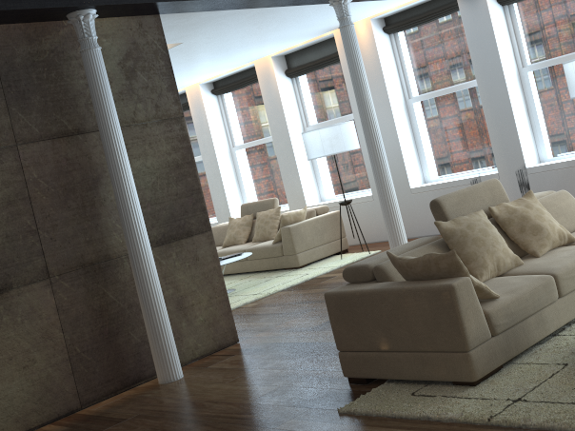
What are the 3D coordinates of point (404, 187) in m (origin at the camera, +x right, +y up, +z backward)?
(1.57, 0.37, -11.33)

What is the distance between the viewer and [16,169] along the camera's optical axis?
619 cm

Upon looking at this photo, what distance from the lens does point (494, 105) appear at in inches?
395

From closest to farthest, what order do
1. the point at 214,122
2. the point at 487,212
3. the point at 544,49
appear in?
the point at 487,212 → the point at 544,49 → the point at 214,122

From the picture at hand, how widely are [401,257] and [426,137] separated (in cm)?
666

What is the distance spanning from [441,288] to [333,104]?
26.7 feet

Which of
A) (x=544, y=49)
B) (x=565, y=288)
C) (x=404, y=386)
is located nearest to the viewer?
(x=404, y=386)

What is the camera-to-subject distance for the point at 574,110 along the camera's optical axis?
381 inches

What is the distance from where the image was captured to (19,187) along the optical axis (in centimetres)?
619

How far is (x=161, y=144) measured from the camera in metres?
7.05

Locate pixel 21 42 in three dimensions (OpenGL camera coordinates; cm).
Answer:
(-199, 130, -631)

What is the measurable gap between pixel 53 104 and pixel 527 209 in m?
3.61

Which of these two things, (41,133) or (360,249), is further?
(360,249)

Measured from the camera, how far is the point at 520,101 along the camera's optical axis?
32.9 feet

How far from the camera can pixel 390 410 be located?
4478mm

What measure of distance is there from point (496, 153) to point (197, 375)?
525 centimetres

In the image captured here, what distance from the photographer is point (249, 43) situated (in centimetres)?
1072

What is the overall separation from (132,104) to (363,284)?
9.02 feet

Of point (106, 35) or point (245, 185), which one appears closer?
point (106, 35)

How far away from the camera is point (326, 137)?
1054 centimetres

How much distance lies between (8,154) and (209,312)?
6.99 ft

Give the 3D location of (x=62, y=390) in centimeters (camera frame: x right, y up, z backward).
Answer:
(-163, -127, -625)

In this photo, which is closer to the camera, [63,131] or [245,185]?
[63,131]
